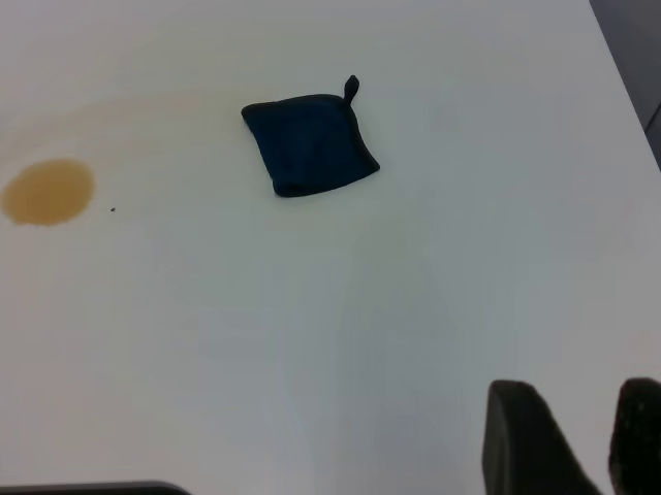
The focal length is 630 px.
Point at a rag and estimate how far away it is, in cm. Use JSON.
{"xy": [311, 144], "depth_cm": 61.4}
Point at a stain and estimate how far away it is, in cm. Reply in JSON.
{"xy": [48, 192], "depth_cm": 59.2}
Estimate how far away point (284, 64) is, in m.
0.683
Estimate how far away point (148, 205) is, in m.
0.583
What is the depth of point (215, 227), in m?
0.570
